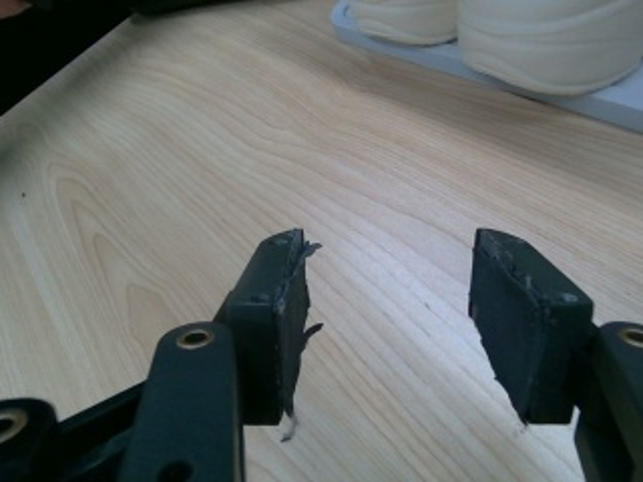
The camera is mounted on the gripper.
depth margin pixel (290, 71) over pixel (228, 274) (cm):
7.8
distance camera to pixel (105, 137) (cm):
35.2
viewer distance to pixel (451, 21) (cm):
23.2
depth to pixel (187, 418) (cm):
5.6
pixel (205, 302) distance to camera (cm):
22.5
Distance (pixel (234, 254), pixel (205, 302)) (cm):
2.9
